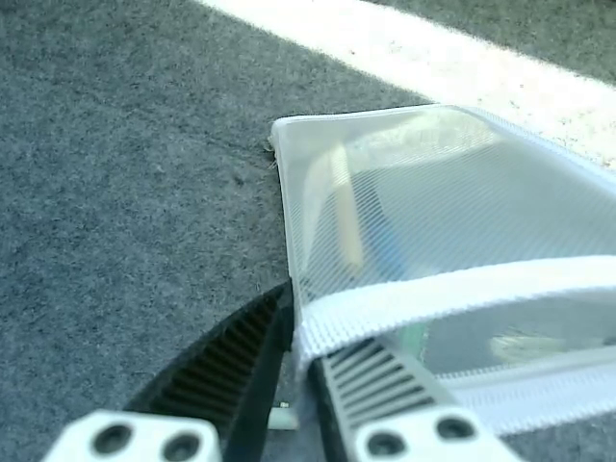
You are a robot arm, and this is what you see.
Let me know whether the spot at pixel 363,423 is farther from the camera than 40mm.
yes

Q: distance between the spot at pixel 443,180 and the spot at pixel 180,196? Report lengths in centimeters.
16.6cm

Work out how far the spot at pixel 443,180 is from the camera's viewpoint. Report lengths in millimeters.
263mm

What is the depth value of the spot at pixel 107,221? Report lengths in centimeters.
28.2cm

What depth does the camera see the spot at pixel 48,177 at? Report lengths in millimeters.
287mm

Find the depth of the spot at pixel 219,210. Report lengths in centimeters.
28.1cm

